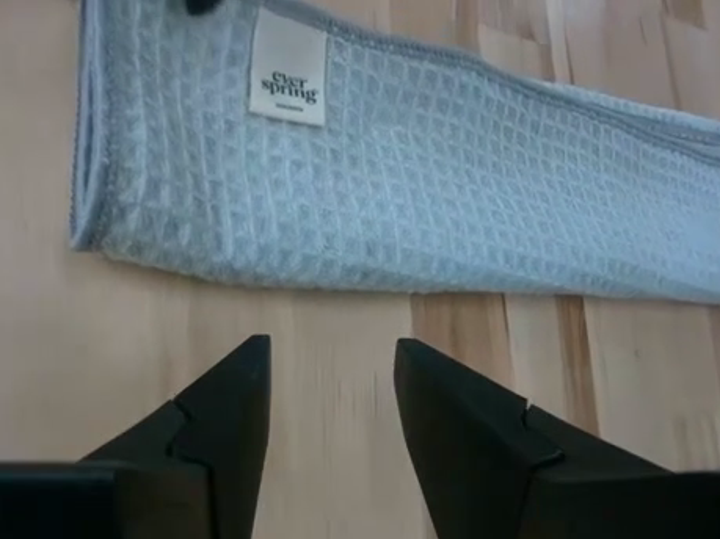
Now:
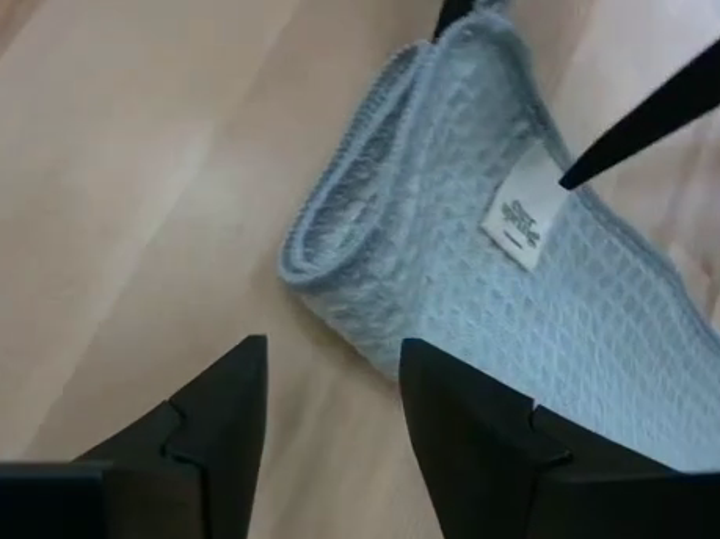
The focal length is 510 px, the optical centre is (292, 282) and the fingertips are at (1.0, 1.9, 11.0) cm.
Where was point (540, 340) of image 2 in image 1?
[364, 180]
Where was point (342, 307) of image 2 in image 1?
[129, 244]
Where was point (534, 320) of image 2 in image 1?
[349, 166]
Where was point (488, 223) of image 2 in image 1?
[256, 105]
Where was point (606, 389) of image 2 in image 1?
[455, 189]
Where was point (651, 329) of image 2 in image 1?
[477, 116]
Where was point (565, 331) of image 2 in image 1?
[388, 160]
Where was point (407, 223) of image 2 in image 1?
[142, 145]
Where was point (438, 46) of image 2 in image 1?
out of view
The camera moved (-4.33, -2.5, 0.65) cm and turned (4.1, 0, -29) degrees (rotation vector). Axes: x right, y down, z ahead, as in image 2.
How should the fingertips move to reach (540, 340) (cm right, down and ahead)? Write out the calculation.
Same point in image 1: (364, 180)
Lens distortion: small
Corrected for the turn = (364, 180) rotated by (-4.1, 0, 29) degrees = (394, 263)
Disparity in x = 394 - 540 = -146 px
Pixels from centre = 394 - 292 = 102 px
Depth = (focal length × move right - pixels from centre × move ahead) / disparity = (510 × (-4.33) - 102 × 0.65) / (-146) = (-2208.3 - 66.3) / (-146) = -2274.6 / (-146) = 15.6 cm
Right of the camera = (x - centre x) × depth / focal length = (540 - 292) × 15.6 / 510 = 7.6 cm
Down from the camera = (y - centre y) × depth / focal length = (340 - 282) × 15.6 / 510 = 1.8 cm
Offset = (right, down, depth) - fingertips = (7.6, 1.8, 15.6) - (1.0, 1.9, 11.0) = (6.6, -0.1, 4.6) cm
If I closed now, would that point be between the fingertips? no
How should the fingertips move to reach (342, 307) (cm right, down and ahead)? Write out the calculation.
Same point in image 1: (129, 244)
Lens distortion: small
Corrected for the turn = (129, 244) rotated by (-4.1, 0, 29) degrees = (160, 205)
Disparity in x = 160 - 342 = -182 px
Pixels from centre = 160 - 292 = -132 px
Depth = (focal length × move right - pixels from centre × move ahead) / disparity = (510 × (-4.33) - (-132) × 0.65) / (-182) = (-2208.3 - (-85.8)) / (-182) = -2122.5 / (-182) = 11.7 cm
Right of the camera = (x - centre x) × depth / focal length = (342 - 292) × 11.7 / 510 = 1.1 cm
Down from the camera = (y - centre y) × depth / focal length = (307 - 282) × 11.7 / 510 = 0.6 cm
Offset = (right, down, depth) - fingertips = (1.1, 0.6, 11.7) - (1.0, 1.9, 11.0) = (0.1, -1.3, 0.7) cm
If I closed now, would that point be between the fingertips? maybe
